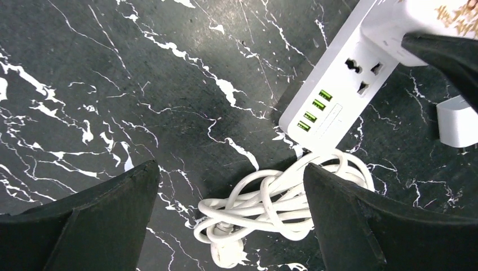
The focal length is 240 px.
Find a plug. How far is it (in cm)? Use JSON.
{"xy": [457, 114], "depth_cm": 22.9}
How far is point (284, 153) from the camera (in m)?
0.251
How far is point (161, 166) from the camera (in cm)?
24.2
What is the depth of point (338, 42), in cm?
20.5
